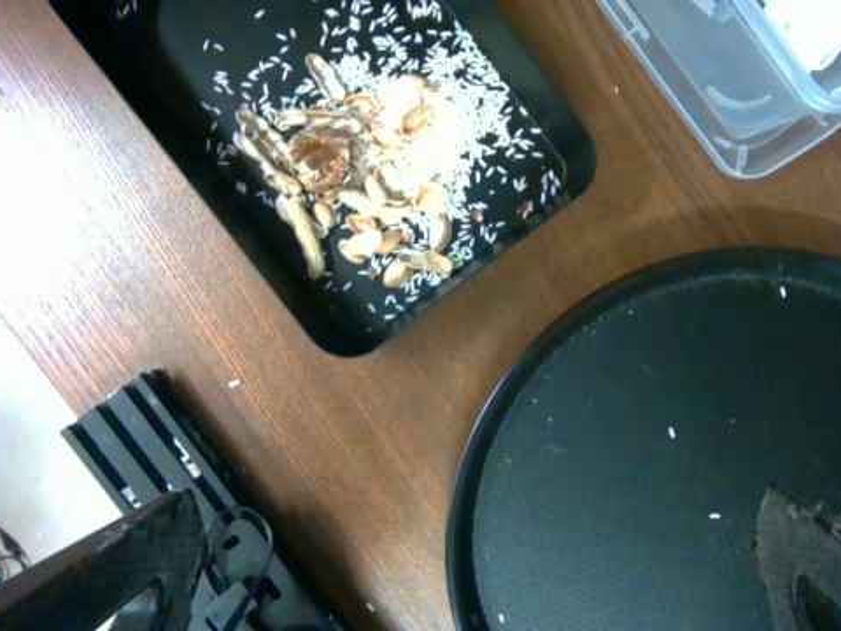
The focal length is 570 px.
Operator: What translation, sideways and vertical only, points the jaws at the black rectangular tray at [151, 37]?
Robot: 7.9 inches left, then 2.9 inches up.
Operator: Distance from the jaw tips to the black rectangular tray at [151, 37] along the approach axis?
Robot: 12.1 inches.
